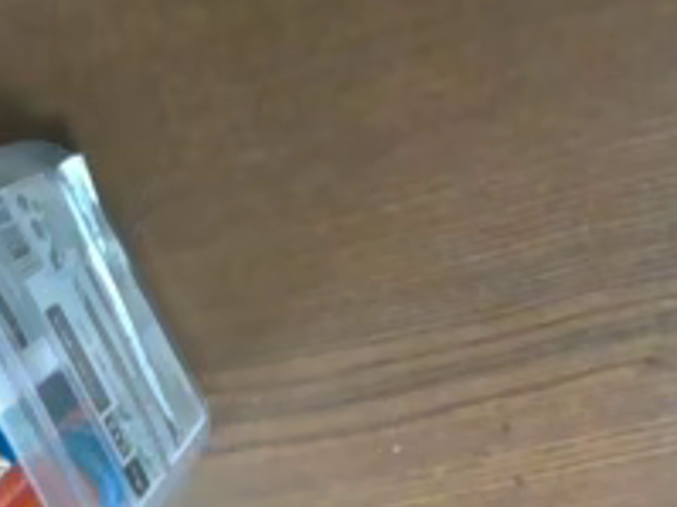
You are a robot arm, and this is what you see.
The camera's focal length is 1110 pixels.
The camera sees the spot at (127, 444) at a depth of thirty-one centimetres.
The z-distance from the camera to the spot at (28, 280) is twenty-nine centimetres.
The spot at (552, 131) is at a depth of thirty-one centimetres.
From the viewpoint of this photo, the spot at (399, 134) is thirty-three centimetres away.
